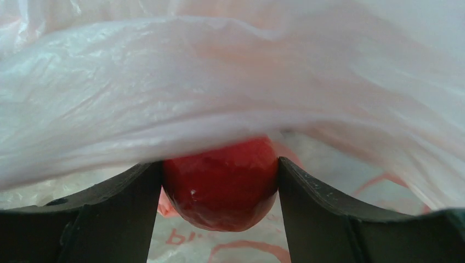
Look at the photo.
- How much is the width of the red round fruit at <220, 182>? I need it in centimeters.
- around 5.9 centimeters
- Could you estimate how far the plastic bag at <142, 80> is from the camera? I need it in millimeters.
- around 207 millimeters
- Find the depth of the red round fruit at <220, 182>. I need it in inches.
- around 4.7 inches
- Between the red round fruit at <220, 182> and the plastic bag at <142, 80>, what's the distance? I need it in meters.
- around 0.134 meters
